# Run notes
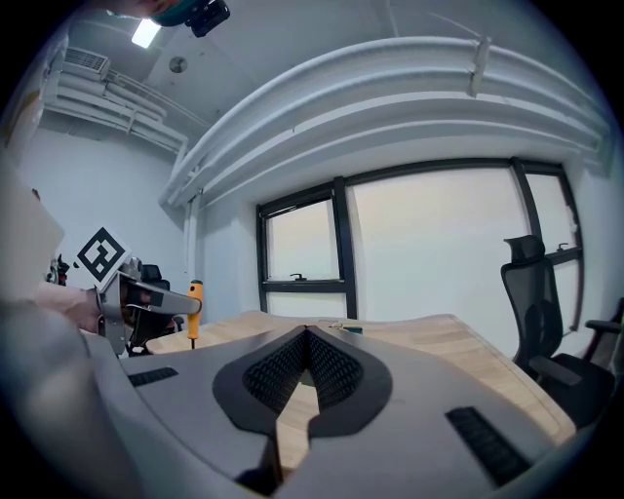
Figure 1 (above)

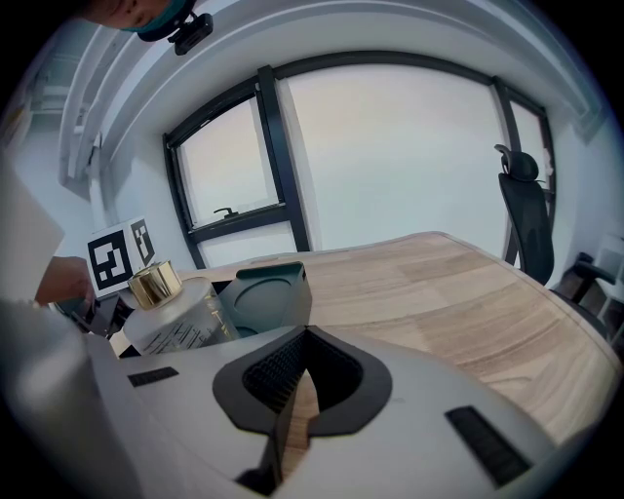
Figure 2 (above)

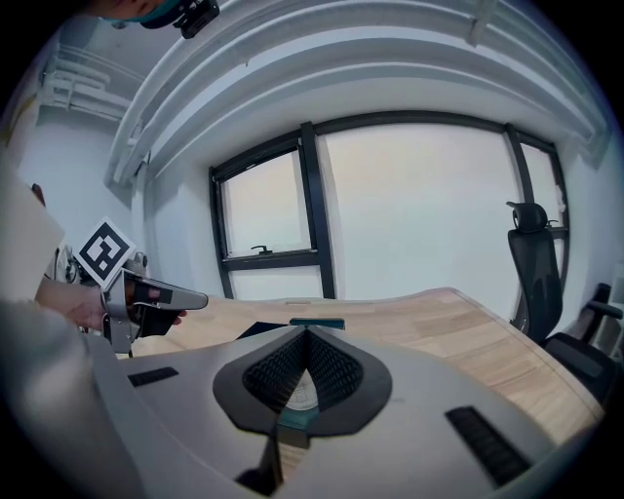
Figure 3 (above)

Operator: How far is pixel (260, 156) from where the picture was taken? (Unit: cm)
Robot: approximately 88.4 centimetres
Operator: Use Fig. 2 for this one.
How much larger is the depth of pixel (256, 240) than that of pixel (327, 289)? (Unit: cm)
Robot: approximately 59.2 centimetres
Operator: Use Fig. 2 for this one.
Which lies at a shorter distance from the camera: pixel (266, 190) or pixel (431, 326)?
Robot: pixel (431, 326)
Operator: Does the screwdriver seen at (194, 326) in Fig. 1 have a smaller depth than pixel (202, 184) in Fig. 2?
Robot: yes
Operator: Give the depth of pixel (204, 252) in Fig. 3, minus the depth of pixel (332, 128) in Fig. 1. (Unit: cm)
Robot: 14.3 centimetres
